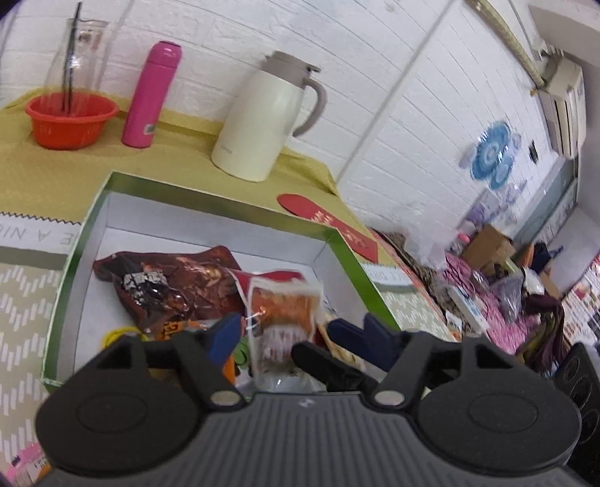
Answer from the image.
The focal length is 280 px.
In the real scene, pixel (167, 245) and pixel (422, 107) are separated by 780mm, point to point.
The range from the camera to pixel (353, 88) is 601mm.
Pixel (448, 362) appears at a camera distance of 85mm.
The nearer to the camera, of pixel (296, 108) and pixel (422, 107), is pixel (296, 108).
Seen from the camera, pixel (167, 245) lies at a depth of 274mm.
